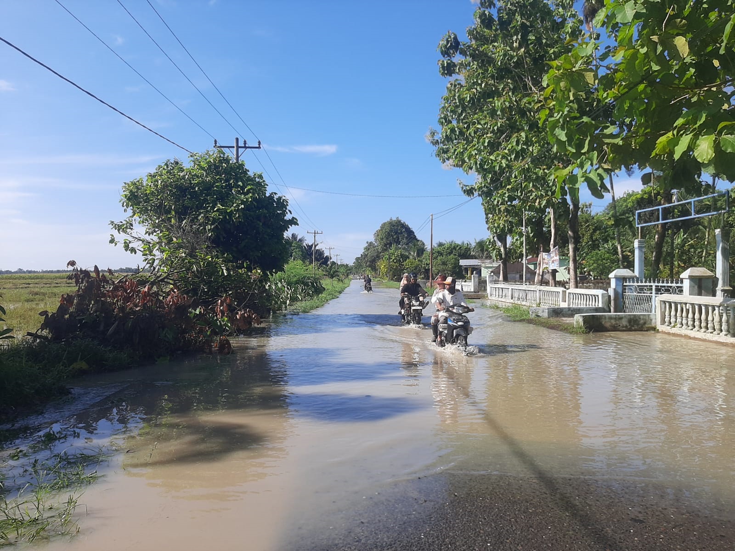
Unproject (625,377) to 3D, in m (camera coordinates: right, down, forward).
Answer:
(3.99, 1.58, 8.68)

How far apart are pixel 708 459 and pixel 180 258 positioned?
37.0 feet

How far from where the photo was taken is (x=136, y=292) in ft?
35.1

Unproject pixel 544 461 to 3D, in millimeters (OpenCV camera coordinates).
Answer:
(1508, 1587, 4805)

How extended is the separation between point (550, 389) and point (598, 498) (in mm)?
3961

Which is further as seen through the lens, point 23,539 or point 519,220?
point 519,220

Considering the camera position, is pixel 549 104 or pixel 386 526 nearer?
pixel 386 526

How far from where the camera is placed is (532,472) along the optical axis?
452 centimetres

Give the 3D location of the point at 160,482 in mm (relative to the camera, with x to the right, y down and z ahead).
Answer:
(-1615, 1615, 4391)

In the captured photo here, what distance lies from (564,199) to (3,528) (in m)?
19.9

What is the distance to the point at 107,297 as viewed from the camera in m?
10.4

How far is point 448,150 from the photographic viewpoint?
27.7 meters

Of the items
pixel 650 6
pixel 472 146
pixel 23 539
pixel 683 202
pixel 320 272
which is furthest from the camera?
pixel 320 272

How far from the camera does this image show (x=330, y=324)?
19031 mm

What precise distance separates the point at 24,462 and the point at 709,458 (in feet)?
19.5

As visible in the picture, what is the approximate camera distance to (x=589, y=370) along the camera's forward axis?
9383 mm

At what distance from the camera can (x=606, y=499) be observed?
155 inches

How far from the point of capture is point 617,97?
5.64 meters

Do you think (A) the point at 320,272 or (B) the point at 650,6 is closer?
(B) the point at 650,6

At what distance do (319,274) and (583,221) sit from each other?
111 feet

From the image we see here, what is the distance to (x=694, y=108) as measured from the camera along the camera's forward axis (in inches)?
181

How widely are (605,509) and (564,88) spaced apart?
12.0ft

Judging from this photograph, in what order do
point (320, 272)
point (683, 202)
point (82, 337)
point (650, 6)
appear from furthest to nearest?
point (320, 272)
point (683, 202)
point (82, 337)
point (650, 6)
